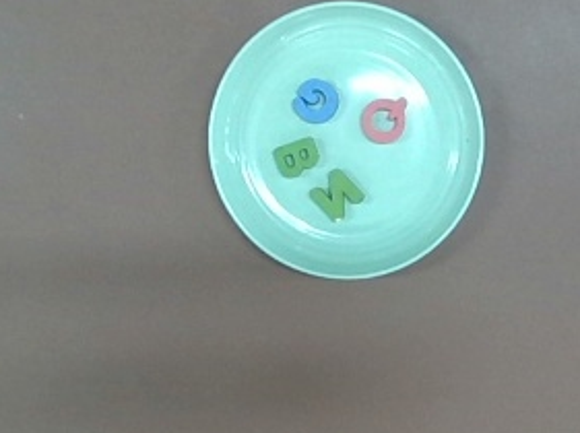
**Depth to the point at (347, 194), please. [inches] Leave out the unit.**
23.7

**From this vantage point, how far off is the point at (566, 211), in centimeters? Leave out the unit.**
58.3

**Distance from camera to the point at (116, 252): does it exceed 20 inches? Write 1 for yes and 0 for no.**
1

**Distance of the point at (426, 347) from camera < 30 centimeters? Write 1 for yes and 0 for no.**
0

